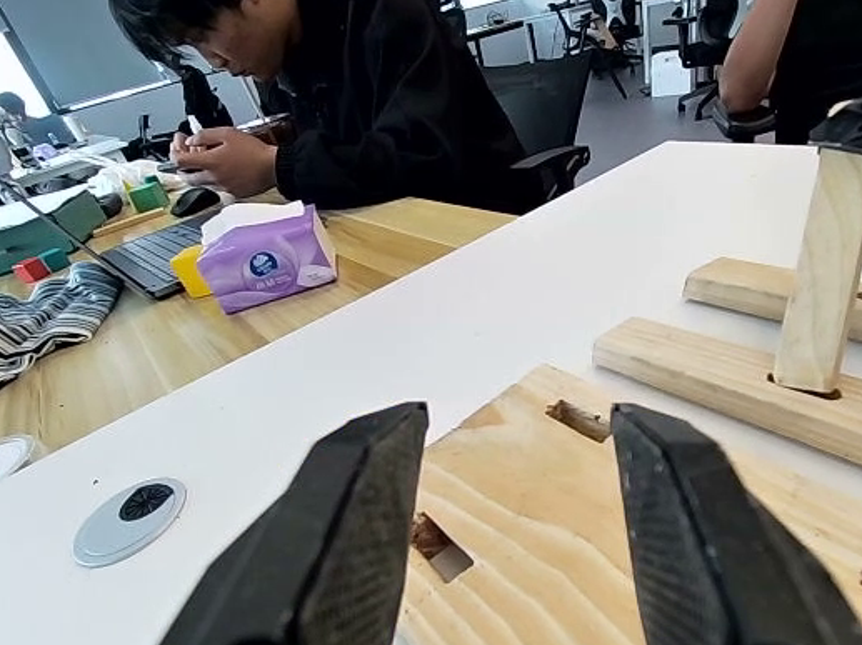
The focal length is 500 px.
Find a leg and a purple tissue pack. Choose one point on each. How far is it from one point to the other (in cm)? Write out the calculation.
Leg: pixel (847, 179), depth: about 21.2 cm
Purple tissue pack: pixel (265, 254), depth: about 51.2 cm
Gap across the image: about 38.9 cm
Depth gap = 51.2 - 21.2 = 30.0 cm
Total distance = sqrt(gap across the image^2 + depth gap^2) = sqrt(38.9^2 + 30.0^2) = 49.1 cm
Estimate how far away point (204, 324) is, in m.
0.518
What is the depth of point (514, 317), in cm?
36.9
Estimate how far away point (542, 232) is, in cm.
48.4
